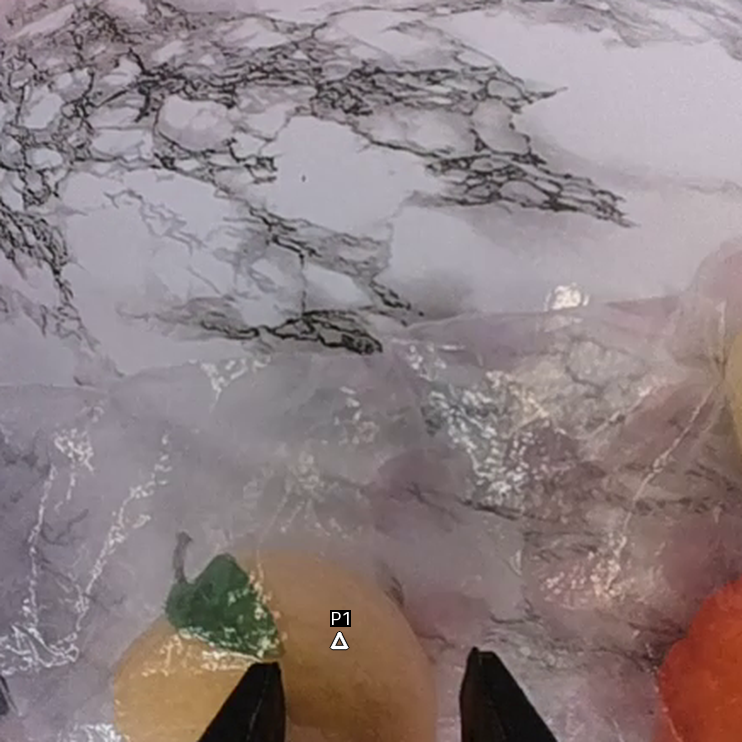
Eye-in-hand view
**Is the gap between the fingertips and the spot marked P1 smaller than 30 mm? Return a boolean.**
True

